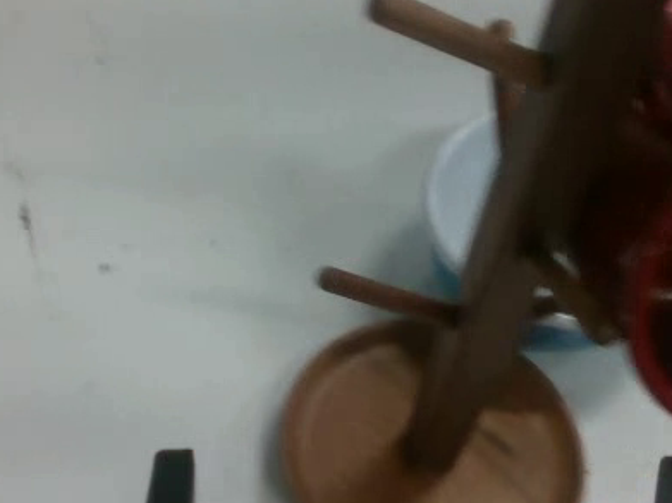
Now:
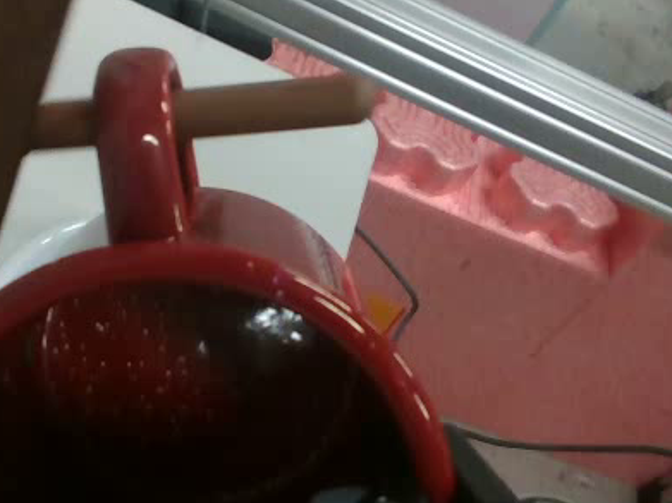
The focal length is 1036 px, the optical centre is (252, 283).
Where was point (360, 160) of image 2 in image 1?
out of view
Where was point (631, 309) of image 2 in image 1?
out of view
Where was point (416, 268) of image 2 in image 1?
hidden
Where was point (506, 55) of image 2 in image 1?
out of view
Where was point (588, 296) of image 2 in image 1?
out of view
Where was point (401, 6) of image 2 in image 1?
out of view
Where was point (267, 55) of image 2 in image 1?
out of view
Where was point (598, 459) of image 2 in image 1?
out of view
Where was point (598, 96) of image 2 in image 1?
out of view
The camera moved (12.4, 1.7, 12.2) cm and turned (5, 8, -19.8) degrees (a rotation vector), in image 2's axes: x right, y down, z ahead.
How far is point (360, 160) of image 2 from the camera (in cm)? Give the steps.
In image 1: out of view, so can't triangulate
Depth ≈ 62.9 cm
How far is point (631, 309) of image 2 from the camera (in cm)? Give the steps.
In image 1: out of view, so can't triangulate
Depth ≈ 104.8 cm
